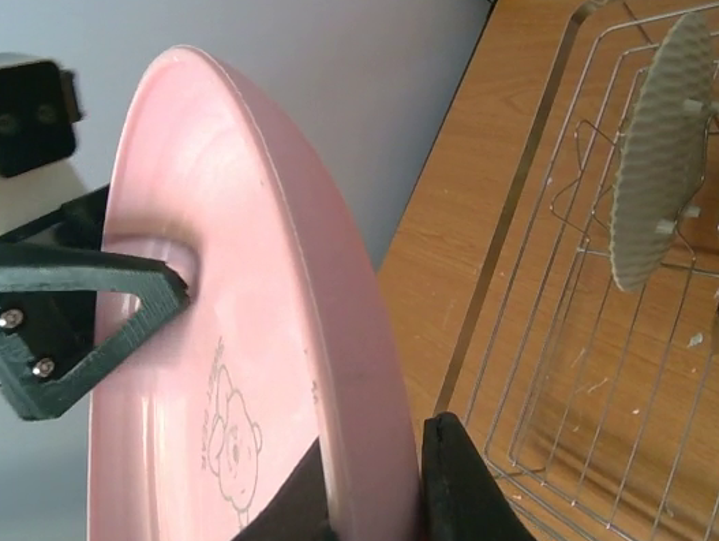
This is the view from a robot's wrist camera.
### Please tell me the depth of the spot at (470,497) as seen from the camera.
64 millimetres

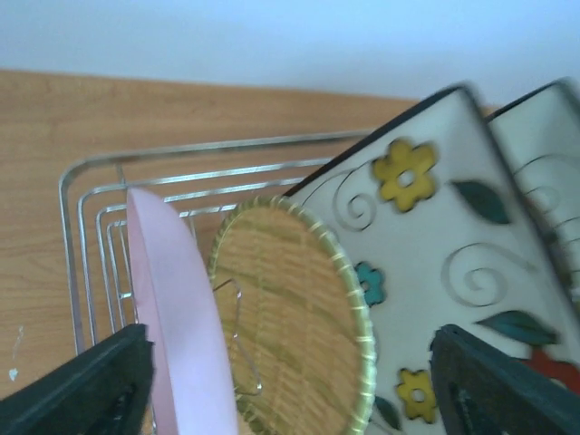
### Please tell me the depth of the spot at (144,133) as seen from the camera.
366 millimetres

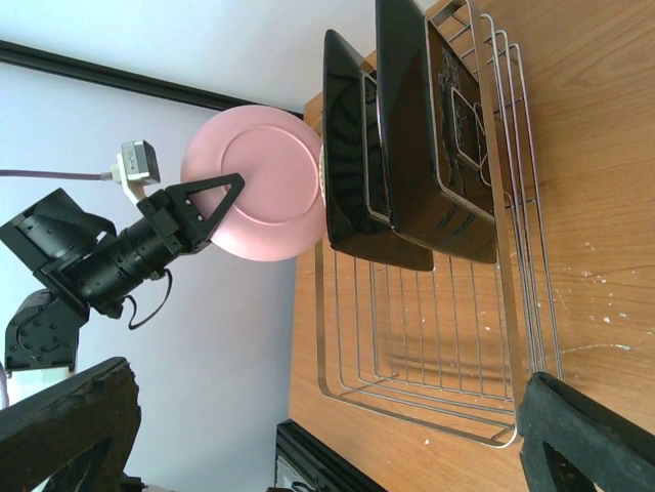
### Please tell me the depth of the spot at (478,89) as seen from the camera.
387 millimetres

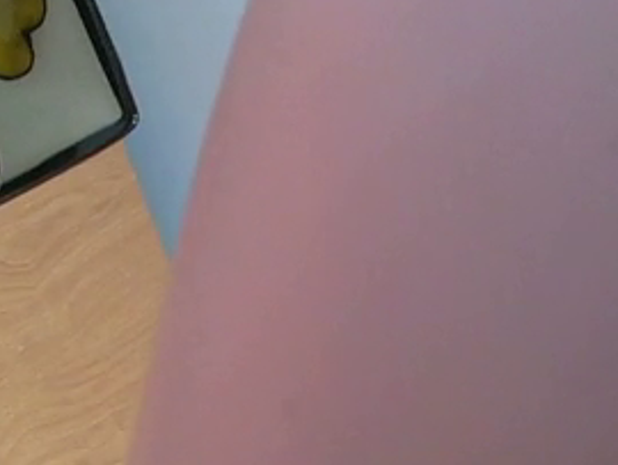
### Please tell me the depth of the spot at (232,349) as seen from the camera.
67 millimetres

